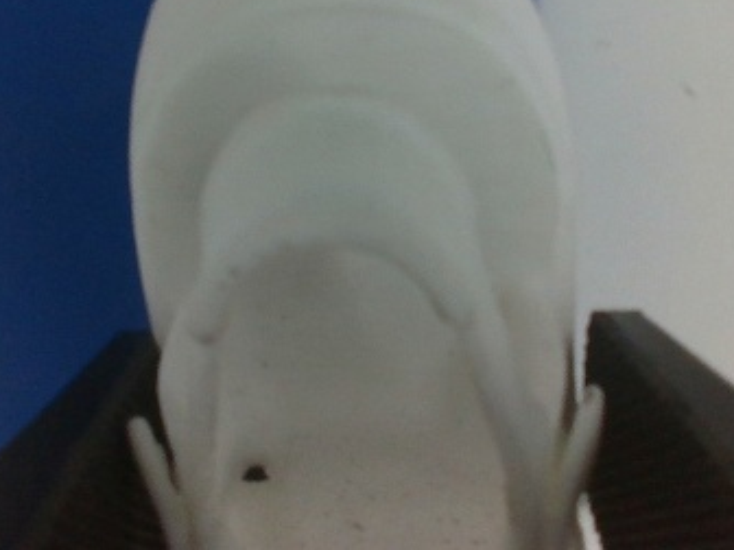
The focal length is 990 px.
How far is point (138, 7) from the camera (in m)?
0.17
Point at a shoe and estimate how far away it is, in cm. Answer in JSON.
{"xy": [346, 158], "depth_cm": 11.6}
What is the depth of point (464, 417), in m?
0.11
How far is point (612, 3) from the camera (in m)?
0.17
